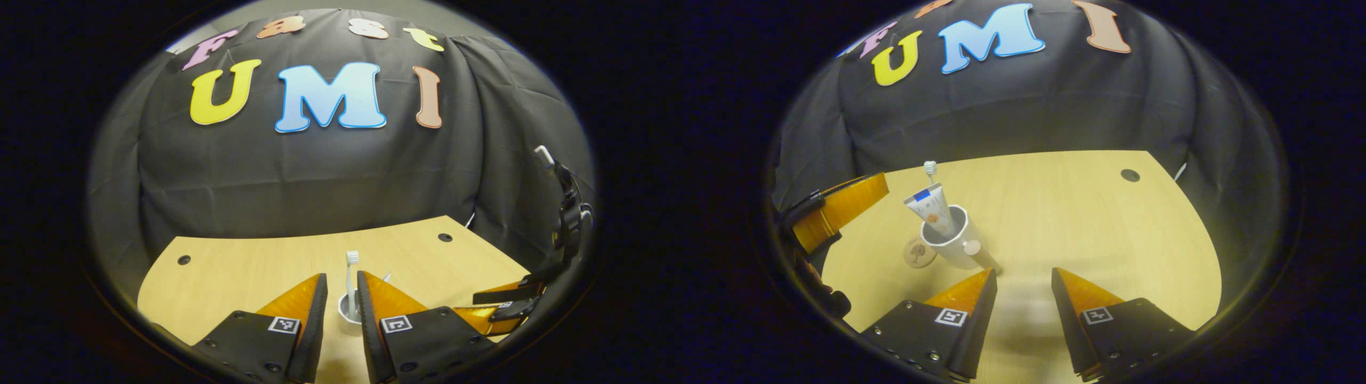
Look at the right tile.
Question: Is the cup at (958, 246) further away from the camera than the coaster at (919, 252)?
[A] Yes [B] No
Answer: [B] No

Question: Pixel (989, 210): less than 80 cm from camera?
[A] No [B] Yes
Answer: [B] Yes

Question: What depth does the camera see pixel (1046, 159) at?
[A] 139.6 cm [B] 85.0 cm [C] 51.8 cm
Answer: [C] 51.8 cm

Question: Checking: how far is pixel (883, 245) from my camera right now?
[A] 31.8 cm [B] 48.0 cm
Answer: [A] 31.8 cm

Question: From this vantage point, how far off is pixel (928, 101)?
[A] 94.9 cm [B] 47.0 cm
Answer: [B] 47.0 cm

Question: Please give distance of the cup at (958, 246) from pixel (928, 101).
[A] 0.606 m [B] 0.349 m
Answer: [A] 0.606 m

